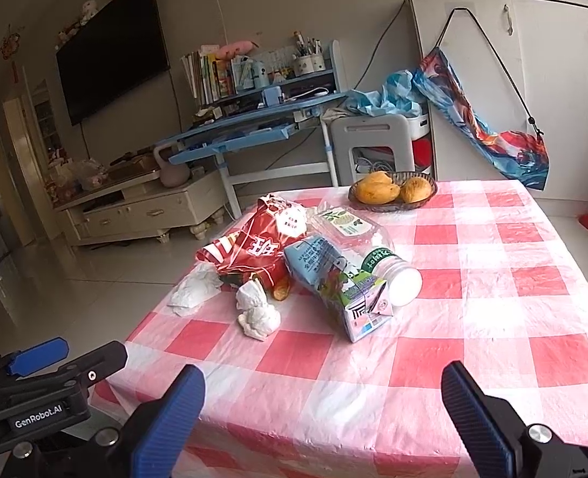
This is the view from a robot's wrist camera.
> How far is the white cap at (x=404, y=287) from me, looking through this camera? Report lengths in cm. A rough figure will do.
roughly 27 cm
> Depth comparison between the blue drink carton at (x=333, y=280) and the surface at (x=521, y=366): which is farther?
the blue drink carton at (x=333, y=280)
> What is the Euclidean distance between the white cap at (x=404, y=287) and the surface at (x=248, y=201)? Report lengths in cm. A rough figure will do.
roughly 173 cm
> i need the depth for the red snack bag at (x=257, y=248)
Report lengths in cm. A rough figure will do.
roughly 38 cm
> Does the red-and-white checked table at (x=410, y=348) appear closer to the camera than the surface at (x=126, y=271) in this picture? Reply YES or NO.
YES
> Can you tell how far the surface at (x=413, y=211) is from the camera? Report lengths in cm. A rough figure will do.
roughly 47 cm
